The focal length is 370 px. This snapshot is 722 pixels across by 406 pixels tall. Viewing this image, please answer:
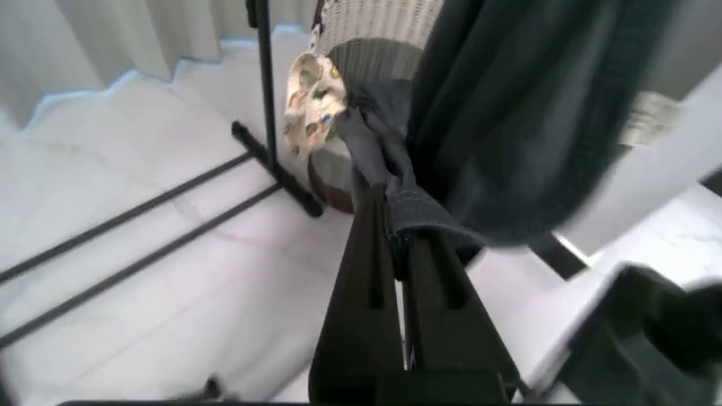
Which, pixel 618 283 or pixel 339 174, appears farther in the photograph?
pixel 339 174

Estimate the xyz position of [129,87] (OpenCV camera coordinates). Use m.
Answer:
(-0.738, -0.379, 1.168)

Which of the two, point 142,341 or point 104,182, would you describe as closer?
point 142,341

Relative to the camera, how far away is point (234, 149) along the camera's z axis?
42.82 inches

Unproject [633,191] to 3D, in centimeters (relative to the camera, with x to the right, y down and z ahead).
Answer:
(59.0, -2.9, 77.6)

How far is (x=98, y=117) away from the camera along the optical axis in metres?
1.077

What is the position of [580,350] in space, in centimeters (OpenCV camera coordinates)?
(24.5, 16.1, 40.0)

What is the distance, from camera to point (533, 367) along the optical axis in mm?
846

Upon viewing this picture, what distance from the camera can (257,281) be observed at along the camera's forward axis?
86.2 cm

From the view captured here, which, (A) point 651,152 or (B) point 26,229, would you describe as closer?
(A) point 651,152

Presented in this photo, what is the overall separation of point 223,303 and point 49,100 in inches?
33.43

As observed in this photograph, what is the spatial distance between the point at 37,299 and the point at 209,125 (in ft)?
2.018

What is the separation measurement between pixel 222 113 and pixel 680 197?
1.578 metres

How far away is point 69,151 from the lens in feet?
3.261

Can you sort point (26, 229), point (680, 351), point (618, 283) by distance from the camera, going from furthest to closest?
point (26, 229) → point (618, 283) → point (680, 351)

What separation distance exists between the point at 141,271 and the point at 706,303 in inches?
38.30

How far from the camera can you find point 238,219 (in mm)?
949

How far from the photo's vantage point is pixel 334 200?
0.938 metres

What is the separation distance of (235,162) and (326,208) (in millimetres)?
293

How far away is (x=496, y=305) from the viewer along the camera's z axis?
0.924 metres

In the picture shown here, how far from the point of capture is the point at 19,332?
0.721 meters

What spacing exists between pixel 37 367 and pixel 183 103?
0.794 meters

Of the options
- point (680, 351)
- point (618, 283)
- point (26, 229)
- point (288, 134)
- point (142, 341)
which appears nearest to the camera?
point (680, 351)
